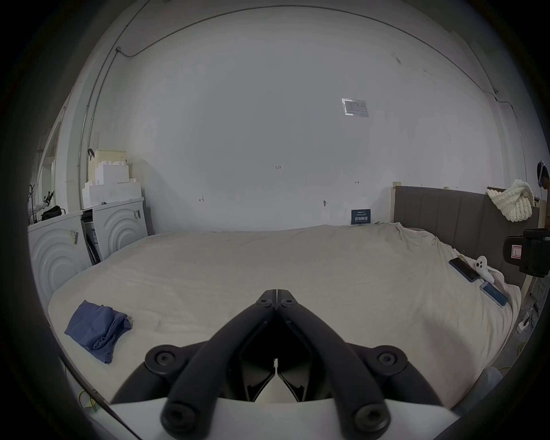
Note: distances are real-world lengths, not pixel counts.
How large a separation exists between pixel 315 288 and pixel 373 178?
1.08 m

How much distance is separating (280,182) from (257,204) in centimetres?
24.1

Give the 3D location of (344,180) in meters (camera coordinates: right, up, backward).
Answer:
(0.526, 0.311, -1.150)

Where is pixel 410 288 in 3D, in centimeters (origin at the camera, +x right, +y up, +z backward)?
(43.1, -21.6, -36.9)

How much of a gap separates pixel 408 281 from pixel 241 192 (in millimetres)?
1158

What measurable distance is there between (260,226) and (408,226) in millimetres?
1105

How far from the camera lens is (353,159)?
111.0 cm

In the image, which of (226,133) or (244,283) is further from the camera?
(226,133)

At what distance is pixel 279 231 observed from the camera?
1.11 meters

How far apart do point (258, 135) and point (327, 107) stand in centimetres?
59.2

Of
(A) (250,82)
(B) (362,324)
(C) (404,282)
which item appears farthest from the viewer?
(A) (250,82)

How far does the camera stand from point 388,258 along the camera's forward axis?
1.872 ft

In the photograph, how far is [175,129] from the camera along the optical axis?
1.13 metres

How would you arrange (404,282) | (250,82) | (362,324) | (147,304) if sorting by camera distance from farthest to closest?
1. (250,82)
2. (404,282)
3. (147,304)
4. (362,324)

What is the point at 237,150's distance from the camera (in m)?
1.15

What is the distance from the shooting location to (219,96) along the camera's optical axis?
1.05 metres

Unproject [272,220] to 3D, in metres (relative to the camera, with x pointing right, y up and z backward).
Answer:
(-0.022, 0.004, -1.246)

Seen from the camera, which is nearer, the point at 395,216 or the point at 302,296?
the point at 302,296

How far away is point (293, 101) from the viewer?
1.04m

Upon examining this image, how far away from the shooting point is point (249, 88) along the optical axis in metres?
1.03

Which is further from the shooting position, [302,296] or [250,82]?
[250,82]

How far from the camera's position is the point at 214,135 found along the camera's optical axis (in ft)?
3.71

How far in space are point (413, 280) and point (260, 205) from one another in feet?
3.50
